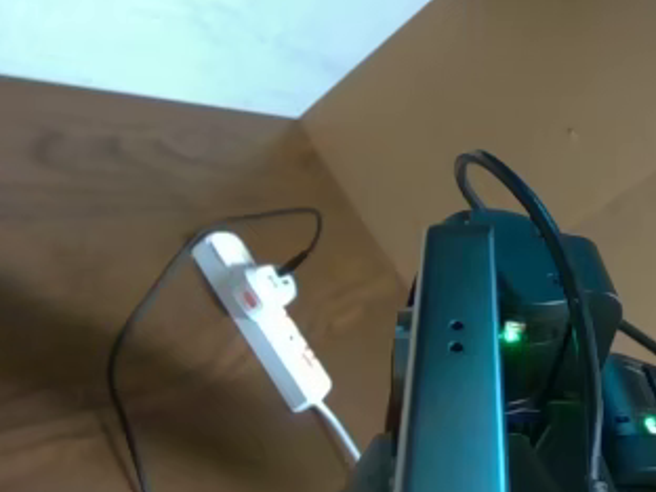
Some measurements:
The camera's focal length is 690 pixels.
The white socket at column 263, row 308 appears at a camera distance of 708 millimeters.
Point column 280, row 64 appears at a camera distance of 966 millimeters.
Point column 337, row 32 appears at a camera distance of 963 millimeters.
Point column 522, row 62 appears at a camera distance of 950 millimeters.
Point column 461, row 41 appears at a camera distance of 994 millimeters.
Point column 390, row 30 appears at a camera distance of 1046 millimeters.
